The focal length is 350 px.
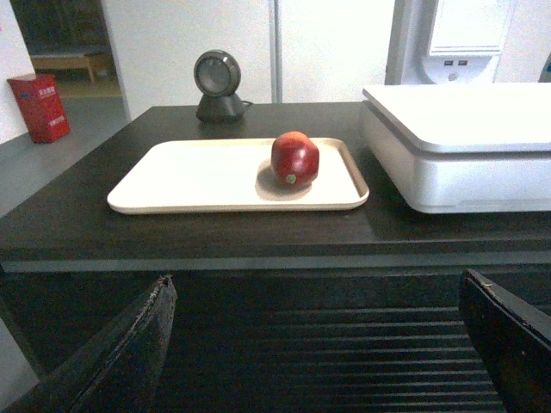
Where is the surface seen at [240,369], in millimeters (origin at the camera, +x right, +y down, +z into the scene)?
(-51, 179, 399)

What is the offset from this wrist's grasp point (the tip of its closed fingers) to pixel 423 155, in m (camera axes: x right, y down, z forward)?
(0.123, -0.079, 0.229)

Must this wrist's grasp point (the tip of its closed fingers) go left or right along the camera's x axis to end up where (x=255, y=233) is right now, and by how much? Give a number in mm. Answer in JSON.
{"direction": "left", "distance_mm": 38}

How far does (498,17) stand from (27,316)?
0.767m

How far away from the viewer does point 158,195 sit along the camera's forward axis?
42.1 centimetres

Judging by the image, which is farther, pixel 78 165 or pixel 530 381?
pixel 78 165

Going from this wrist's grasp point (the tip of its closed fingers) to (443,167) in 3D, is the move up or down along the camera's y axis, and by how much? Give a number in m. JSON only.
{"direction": "up", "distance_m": 0.067}

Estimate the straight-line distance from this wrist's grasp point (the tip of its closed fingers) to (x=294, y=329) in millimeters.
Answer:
292

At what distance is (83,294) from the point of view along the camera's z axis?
0.361 m

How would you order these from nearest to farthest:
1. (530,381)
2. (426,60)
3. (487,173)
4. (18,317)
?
(530,381) < (487,173) < (18,317) < (426,60)

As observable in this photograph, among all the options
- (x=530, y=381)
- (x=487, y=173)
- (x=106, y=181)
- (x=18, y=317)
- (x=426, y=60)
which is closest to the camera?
(x=530, y=381)

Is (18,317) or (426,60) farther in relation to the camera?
(426,60)

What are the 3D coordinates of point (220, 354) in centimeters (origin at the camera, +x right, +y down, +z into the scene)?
(-7.1, 15.6, 38.6)

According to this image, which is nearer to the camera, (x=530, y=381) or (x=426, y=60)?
(x=530, y=381)

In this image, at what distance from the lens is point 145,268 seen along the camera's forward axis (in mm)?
349

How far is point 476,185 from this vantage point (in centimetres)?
32.6

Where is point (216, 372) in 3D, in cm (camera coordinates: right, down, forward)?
(-7.9, 18.3, 39.9)

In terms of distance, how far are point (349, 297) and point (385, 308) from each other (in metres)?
0.041

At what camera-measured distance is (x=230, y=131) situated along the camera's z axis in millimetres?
651

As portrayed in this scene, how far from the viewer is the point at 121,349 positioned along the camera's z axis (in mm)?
73

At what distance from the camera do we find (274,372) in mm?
402

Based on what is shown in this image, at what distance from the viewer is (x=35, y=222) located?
379 mm

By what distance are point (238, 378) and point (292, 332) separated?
94 millimetres

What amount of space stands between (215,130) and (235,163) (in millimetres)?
185

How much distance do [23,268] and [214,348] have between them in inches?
8.43

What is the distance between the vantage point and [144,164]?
49.2 cm

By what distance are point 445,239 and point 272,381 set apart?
0.837ft
